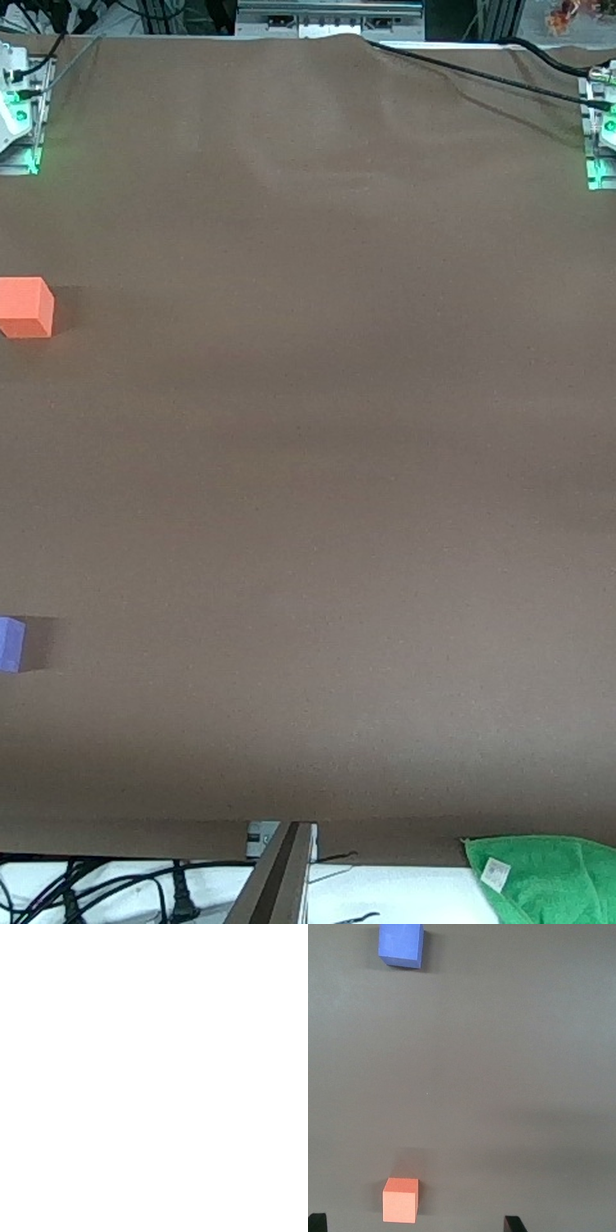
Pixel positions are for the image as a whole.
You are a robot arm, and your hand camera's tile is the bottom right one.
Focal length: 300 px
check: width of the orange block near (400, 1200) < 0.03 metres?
No
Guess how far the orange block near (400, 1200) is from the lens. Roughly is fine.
0.56 metres
